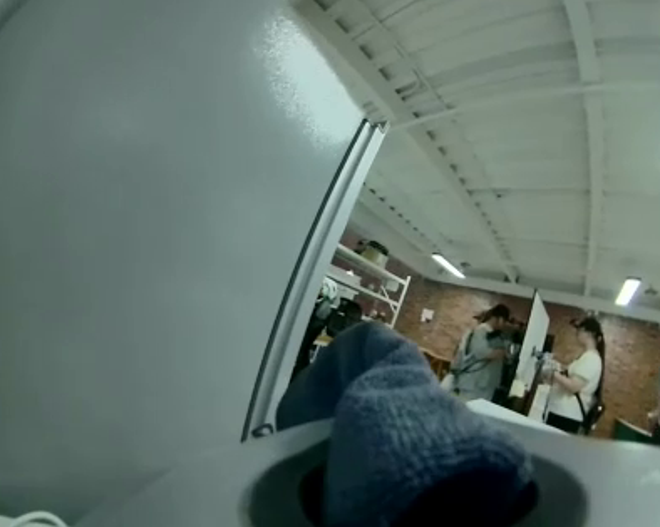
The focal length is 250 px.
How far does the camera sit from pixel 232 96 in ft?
0.976

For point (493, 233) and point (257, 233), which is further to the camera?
point (493, 233)

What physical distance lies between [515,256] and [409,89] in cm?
342.4

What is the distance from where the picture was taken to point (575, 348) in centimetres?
287.6

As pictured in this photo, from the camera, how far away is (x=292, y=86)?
34.8cm

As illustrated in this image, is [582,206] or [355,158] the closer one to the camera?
[355,158]

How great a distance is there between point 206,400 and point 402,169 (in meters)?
3.142

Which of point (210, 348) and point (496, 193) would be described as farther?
point (496, 193)

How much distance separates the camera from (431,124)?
207.4cm

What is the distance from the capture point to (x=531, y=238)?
285.9 cm

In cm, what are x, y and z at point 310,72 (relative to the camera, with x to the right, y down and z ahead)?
(-4.5, -30.1, 36.2)

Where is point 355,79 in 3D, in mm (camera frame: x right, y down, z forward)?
(128, -1448, 1773)

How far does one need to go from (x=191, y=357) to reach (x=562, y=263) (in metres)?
4.659

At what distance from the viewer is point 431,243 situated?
460.1 centimetres

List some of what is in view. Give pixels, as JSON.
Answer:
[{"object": "cloth", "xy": [399, 439]}]

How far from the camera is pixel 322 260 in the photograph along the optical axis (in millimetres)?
440

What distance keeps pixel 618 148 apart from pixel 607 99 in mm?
488

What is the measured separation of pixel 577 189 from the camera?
5.469ft
